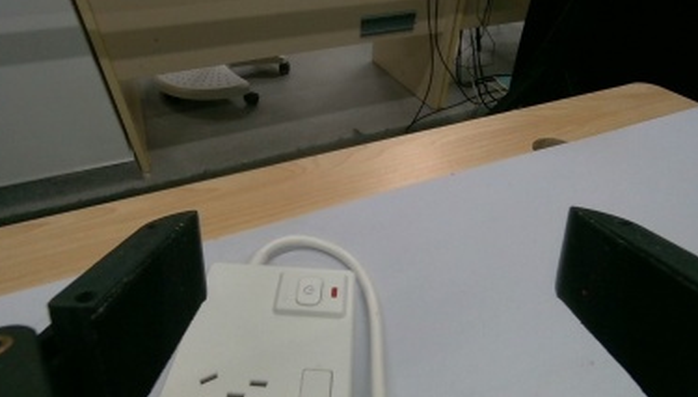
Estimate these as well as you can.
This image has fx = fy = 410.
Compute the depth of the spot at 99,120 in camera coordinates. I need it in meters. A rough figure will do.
1.18
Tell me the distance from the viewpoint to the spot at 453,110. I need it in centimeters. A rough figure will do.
171
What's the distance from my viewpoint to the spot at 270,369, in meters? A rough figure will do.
0.19
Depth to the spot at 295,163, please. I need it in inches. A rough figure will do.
15
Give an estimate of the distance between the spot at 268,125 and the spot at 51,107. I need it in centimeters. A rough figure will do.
72
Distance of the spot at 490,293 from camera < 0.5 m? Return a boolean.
true
